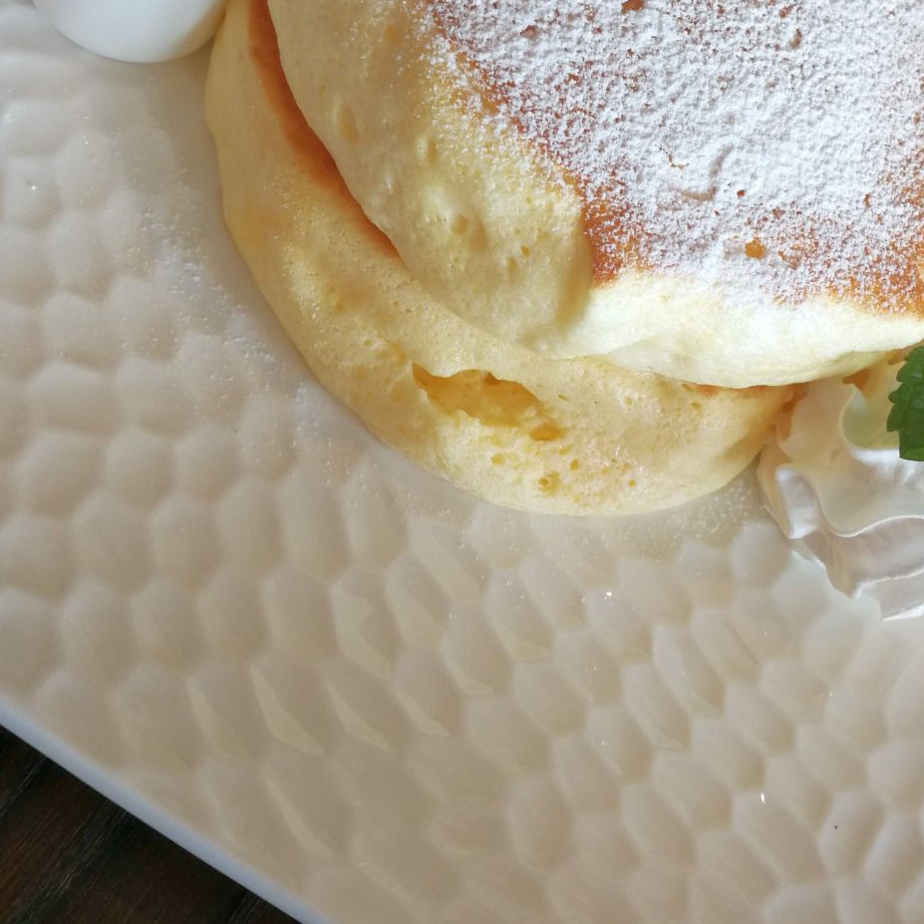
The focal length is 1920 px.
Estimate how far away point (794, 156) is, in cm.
28.2
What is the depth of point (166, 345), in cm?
28.2
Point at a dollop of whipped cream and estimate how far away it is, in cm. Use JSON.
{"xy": [850, 419], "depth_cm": 30.2}
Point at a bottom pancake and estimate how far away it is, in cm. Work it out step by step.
Location: (431, 348)
Endpoints: (206, 109), (661, 506)
Size in the image = √((661 − 206)² + (506 − 109)²) = 604 px
True size ≈ 9.2 cm
Distance from the camera = focal length × true size ÷ size in the image = 1920 × 9.2 ÷ 604 = 29.2 cm
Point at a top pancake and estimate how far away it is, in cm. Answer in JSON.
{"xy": [624, 36], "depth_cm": 27.6}
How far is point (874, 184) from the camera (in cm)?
29.0
